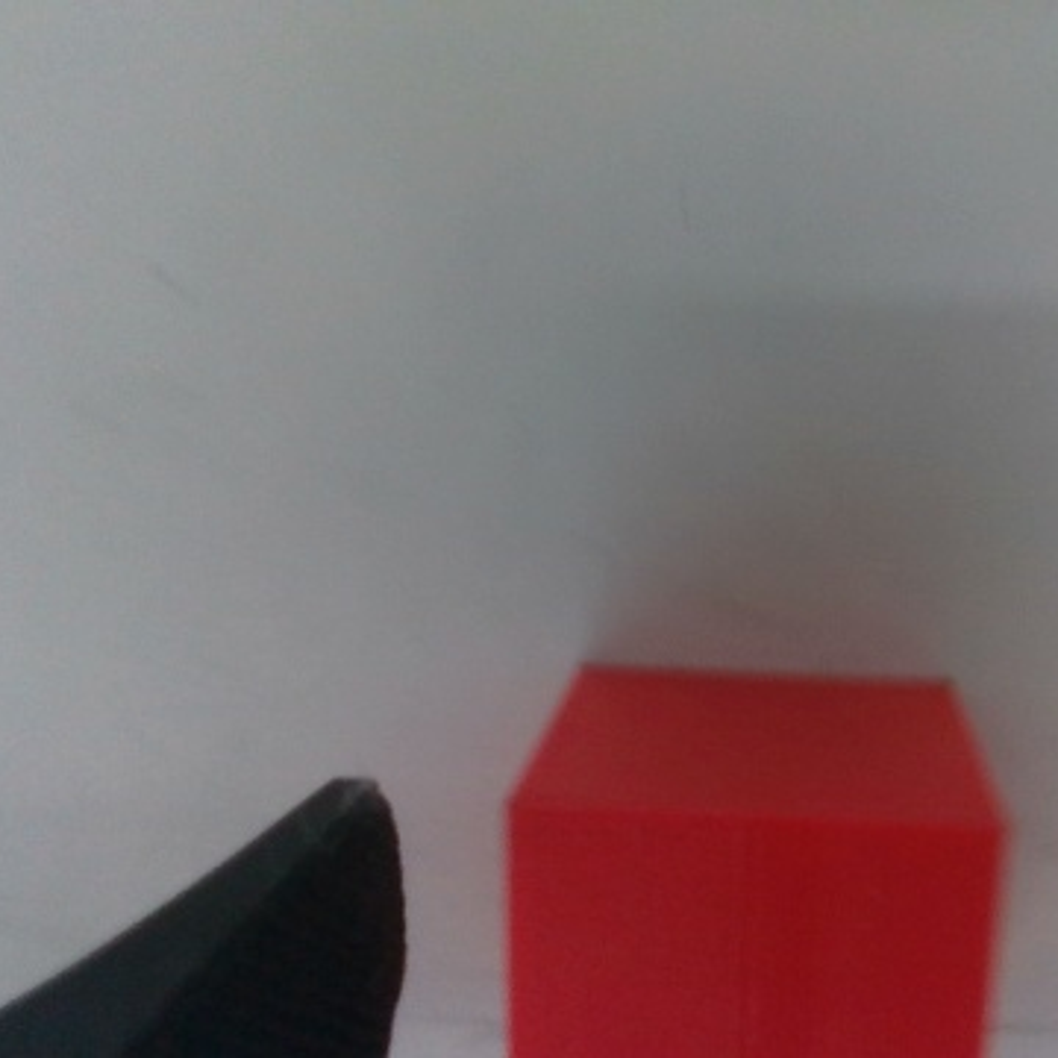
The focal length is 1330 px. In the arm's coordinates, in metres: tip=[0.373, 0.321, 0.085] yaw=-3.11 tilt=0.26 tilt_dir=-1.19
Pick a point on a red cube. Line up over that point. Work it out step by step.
Red cube: pixel (753, 853)
Going straight down, the gripper lands at: (812, 798)
Gap right in the picture ~ -0.006 m
Gap up in the picture ~ -0.006 m
Picture right, in the arm's axes = (cos(yaw), sin(yaw)) = (cos(-3.11), sin(-3.11)) = (-1.000, -0.032)
Picture up, in the arm's axes = (-sin(yaw), cos(yaw)) = (0.032, -1.000)
Move = gap right * picture right + gap up * picture up = -0.006 * (-1.000, -0.032) + (-0.006) * (0.032, -1.000) = (0.006, 0.006) m
New position = tip + move = (0.373, 0.321) + (0.006, 0.006) = (0.379, 0.327) m
Distance to move = sqrt(0.006**2 + 0.006**2) = 0.008 m
Lined up already (within 0.02 m)? 0.008 < 0.02, so yes
